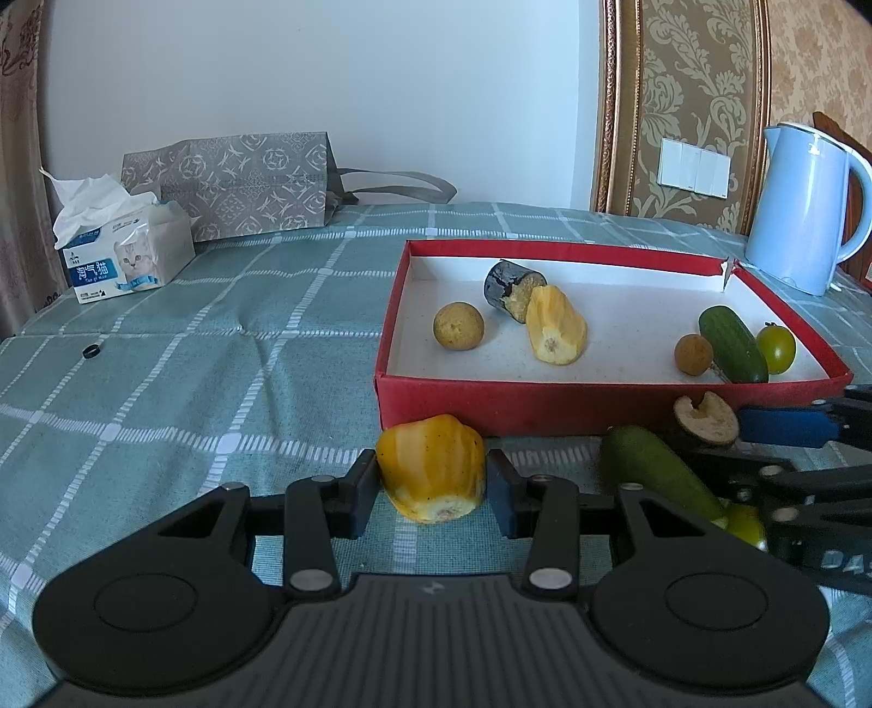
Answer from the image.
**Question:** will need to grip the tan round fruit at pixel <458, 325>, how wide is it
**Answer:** Around 0.030 meters.

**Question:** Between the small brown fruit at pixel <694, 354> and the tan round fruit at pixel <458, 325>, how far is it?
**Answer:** Around 0.148 meters.

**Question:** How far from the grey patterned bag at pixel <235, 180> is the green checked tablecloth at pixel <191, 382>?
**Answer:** Around 0.314 meters.

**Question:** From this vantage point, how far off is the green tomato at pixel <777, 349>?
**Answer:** Around 0.209 meters.

